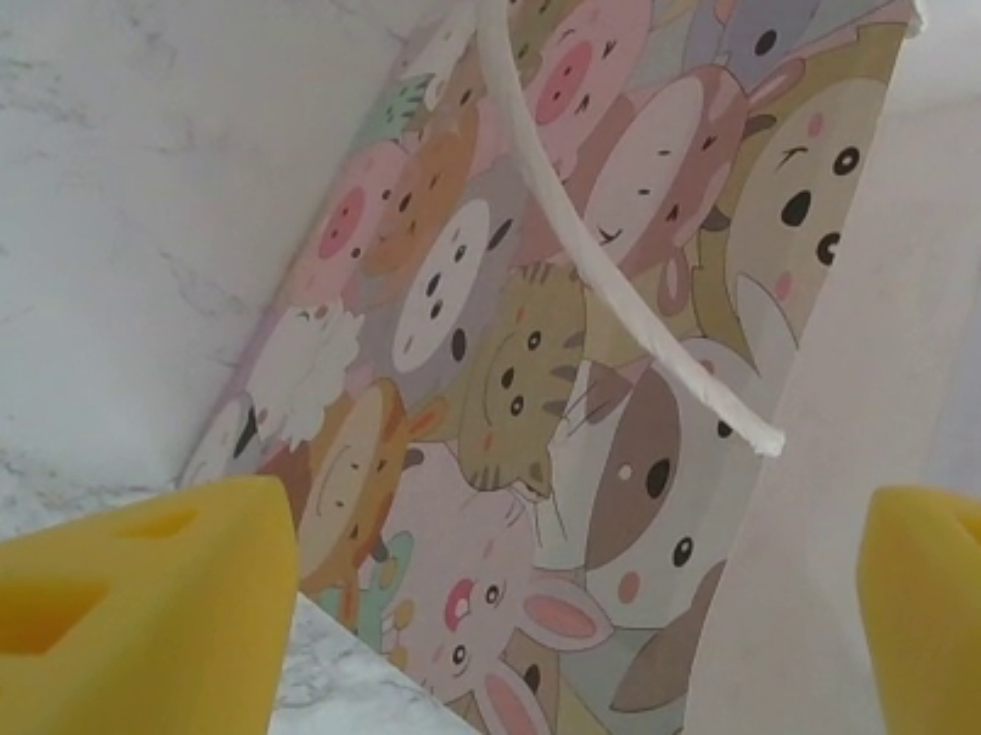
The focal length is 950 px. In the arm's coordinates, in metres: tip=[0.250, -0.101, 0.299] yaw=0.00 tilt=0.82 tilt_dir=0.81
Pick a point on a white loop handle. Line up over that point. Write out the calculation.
White loop handle: at (707, 385)
Going straight down, the gripper lands at: (88, 350)
Gap right in the picture ≈ 0.041 m
Gap up in the picture ≈ 0.010 m, after correcting for the viewing angle (in raw pixels, the point is below the landing spot)
Picture right, in the arm's axes = (cos(yaw), sin(yaw)) = (cos(0.00), sin(0.00)) = (1.000, 0.000)
Picture up, in the arm's axes = (-sin(yaw), cos(yaw)) = (0.000, 1.000)
Move = gap right · picture right + gap up · picture up = 0.041 · (1.000, 0.000) + 0.010 · (0.000, 1.000) = (0.041, 0.010) m
New position = tip + move = (0.250, -0.101) + (0.041, 0.010) = (0.291, -0.091) m
Length of the move = √(0.041² + 0.010²) = 0.042 m
Lined up before moving (within 0.02 m)? 0.042 ≥ 0.02, so no
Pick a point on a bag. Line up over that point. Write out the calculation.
Bag: at (522, 500)
Going straight down, the gripper lands at: (88, 350)
Gap right in the picture ≈ 0.047 m
Gap up in the picture ≈ -0.018 m
Picture right, in the arm's axes = (cos(yaw), sin(yaw)) = (cos(0.00), sin(0.00)) = (1.000, 0.000)
Picture up, in the arm's axes = (-sin(yaw), cos(yaw)) = (0.000, 1.000)
Move = gap right · picture right + gap up · picture up = 0.047 · (1.000, 0.000) + (-0.018) · (0.000, 1.000) = (0.047, -0.018) m
New position = tip + move = (0.250, -0.101) + (0.047, -0.018) = (0.297, -0.119) m
Length of the move = √(0.047² + (-0.018)²) = 0.050 m
Lined up before moving (within 0.02 m)? 0.050 ≥ 0.02, so no
